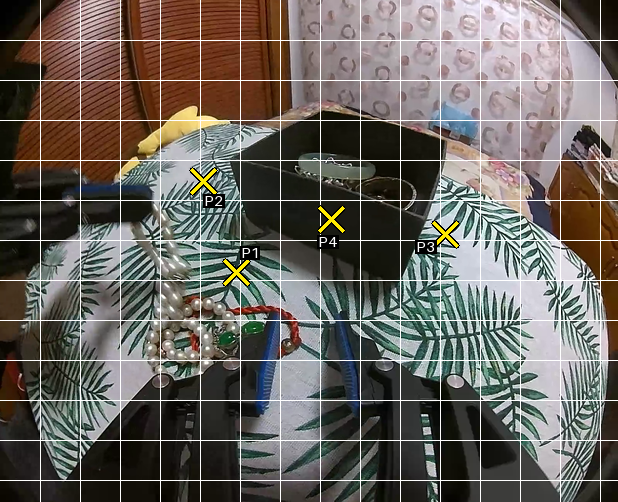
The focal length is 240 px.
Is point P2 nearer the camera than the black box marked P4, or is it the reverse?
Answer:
Pretty sure it's the black box marked P4.
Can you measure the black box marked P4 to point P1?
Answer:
Estimated: 7.3 cm.
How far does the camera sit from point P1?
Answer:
15.7 cm from the camera.
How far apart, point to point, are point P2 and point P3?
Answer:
Just about 24.6 cm.
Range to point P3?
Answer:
I'd estimate 17.0 cm.
